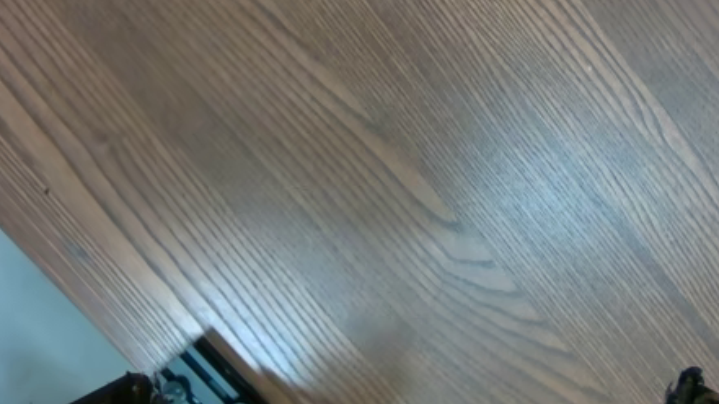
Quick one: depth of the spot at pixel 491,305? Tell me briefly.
Looks like 0.385 m.
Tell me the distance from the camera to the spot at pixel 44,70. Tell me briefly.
0.407 m from the camera.
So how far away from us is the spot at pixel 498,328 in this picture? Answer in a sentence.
It's 0.386 m away.
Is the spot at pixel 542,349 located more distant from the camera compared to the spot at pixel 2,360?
No
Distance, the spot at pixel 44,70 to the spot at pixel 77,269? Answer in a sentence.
My estimate is 0.146 m.
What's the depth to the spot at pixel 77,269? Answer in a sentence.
It's about 0.422 m away.
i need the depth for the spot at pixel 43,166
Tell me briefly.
Around 0.415 m.
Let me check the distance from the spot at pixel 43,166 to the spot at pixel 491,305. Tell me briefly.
Roughly 0.346 m in a straight line.
